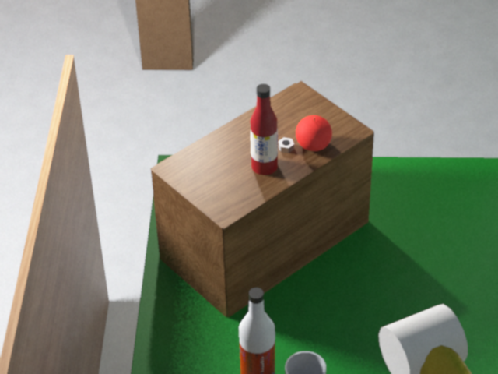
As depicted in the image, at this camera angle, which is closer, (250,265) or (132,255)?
(250,265)

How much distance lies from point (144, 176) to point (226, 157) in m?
1.31

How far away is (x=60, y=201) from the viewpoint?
10.025 feet

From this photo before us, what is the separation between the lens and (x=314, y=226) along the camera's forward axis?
3.07 metres

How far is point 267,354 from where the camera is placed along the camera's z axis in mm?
2766

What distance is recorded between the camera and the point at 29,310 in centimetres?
272.1

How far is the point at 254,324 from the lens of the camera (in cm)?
271.5

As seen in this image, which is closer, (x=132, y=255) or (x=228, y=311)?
(x=228, y=311)

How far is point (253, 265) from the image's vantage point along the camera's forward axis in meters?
2.97

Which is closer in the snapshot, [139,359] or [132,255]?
[139,359]

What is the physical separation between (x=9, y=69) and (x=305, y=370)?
221.7 cm

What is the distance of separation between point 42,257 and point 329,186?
68.2cm

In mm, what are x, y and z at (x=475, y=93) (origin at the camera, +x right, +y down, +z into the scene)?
(788, -324, 4516)

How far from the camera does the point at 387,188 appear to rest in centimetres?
332.0

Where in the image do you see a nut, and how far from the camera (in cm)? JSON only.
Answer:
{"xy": [287, 147], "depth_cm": 296.9}

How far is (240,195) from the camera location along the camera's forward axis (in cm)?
288.4

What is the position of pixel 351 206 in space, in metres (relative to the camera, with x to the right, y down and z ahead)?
(0.248, 0.048, 3.137)

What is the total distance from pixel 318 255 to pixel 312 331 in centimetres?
23.7
